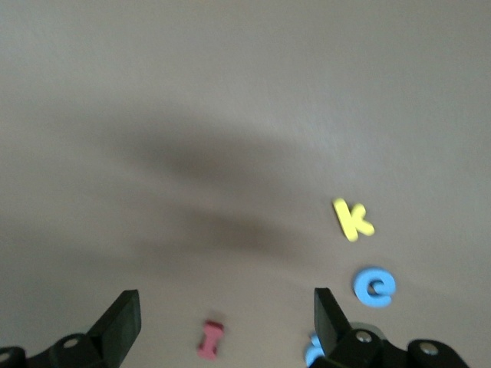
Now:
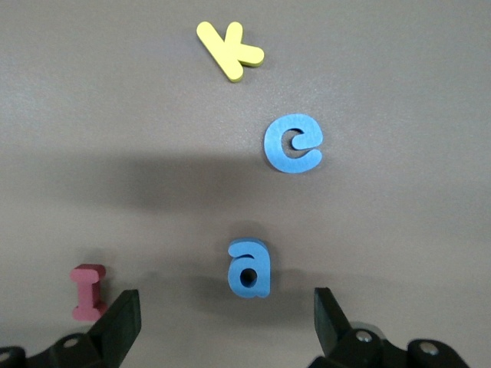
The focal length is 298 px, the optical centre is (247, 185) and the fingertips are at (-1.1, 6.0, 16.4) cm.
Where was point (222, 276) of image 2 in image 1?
[299, 350]
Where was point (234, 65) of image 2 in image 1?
[352, 230]
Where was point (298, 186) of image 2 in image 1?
[369, 312]
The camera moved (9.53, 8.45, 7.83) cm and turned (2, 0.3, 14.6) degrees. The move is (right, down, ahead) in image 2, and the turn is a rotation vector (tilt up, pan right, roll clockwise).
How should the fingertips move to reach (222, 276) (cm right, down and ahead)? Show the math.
Same point in image 1: (299, 350)
Lens distortion: small
With the camera's turn undone = (299, 350) rotated by (-2, -0.3, -14.6) degrees = (340, 345)
Shift in x = 340 - 222 = 118 px
Pixels from centre = 340 - 247 = 93 px
Depth = (focal length * move right - pixels from centre * move ahead) / shift = (298 * 9.53 - 93 * 7.83) / 118 = (2839.94 - 728.19) / 118 = 2111.75 / 118 = 17.9 cm
Right of the camera = (x - centre x) * depth / focal length = (222 - 247) * 17.9 / 298 = -1.5 cm
Down from the camera = (y - centre y) * depth / focal length = (276 - 185) * 17.9 / 298 = 5.5 cm
From the fingertips = (right, down, depth) - fingertips = (-1.5, 5.5, 17.9) - (-1.1, 6.0, 16.4) = (-0.4, -0.5, 1.5) cm
Between the fingers? no
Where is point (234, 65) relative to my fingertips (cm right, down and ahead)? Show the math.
Same point in image 1: (352, 230)
Lens distortion: small
With the camera's turn undone = (352, 230) rotated by (-2, -0.3, -14.6) degrees = (360, 213)
Shift in y = 213 - 65 = 148 px
Pixels from centre = 213 - 185 = 28 px
Depth = (focal length * move down - pixels from centre * move ahead) / shift = (298 * 8.45 - 28 * 7.83) / 148 = (2518.1 - 219.24) / 148 = 2298.86 / 148 = 15.5 cm
Right of the camera = (x - centre x) * depth / focal length = (234 - 247) * 15.5 / 298 = -0.7 cm
Down from the camera = (y - centre y) * depth / focal length = (65 - 185) * 15.5 / 298 = -6.2 cm
From the fingertips = (right, down, depth) - fingertips = (-0.7, -6.2, 15.5) - (-1.1, 6.0, 16.4) = (0.4, -12.2, -0.9) cm
Between the fingers? no
